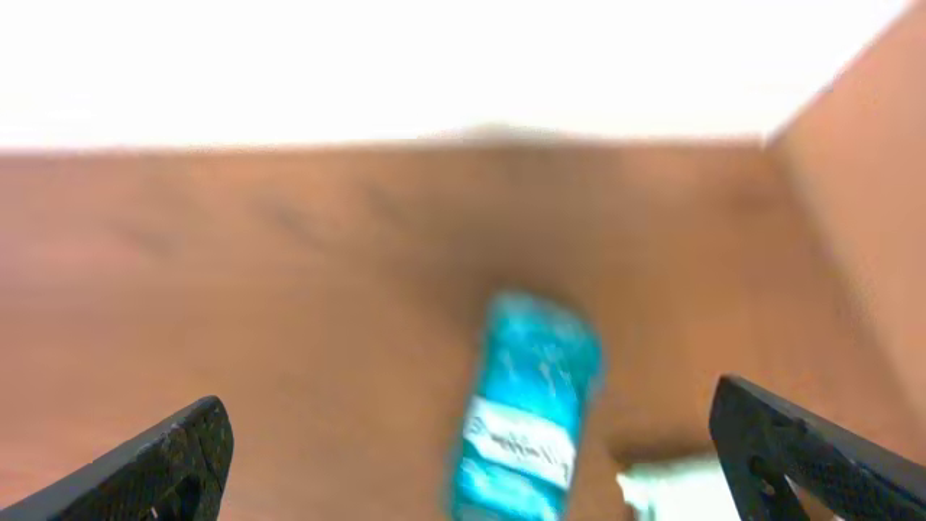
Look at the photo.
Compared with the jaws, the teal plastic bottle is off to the right.
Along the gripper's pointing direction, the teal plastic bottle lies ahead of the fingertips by 15.3 cm.
